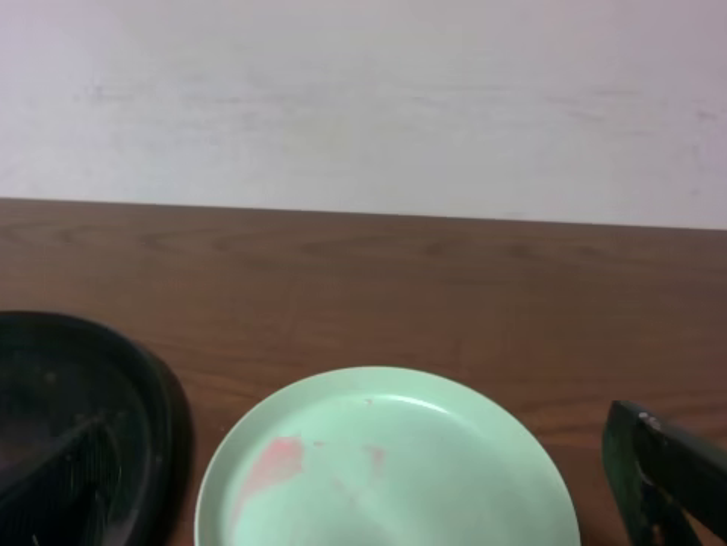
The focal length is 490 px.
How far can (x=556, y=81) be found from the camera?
0.52 meters

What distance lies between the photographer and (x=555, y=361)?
380mm

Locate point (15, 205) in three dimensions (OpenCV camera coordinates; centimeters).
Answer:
(-47.8, -9.3, 65.3)

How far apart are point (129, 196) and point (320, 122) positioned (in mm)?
287

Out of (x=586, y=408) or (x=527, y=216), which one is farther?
(x=527, y=216)

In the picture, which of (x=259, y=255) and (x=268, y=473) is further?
(x=259, y=255)

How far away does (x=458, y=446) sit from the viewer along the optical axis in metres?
0.29

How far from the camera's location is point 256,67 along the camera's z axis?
55.1 centimetres

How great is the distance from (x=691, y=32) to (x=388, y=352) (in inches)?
17.16

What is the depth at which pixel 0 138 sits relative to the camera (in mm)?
633

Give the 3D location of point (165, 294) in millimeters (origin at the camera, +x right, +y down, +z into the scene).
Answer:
(-188, 21, 460)

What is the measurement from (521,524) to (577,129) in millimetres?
437

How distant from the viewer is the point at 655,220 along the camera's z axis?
58.4 centimetres

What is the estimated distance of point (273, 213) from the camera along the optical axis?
2.046 feet

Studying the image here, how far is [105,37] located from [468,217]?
47.8 centimetres

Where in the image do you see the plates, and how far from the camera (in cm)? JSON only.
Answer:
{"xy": [365, 486], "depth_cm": 27.0}

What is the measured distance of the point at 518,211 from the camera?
0.60 meters

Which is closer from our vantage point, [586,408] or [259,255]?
[586,408]
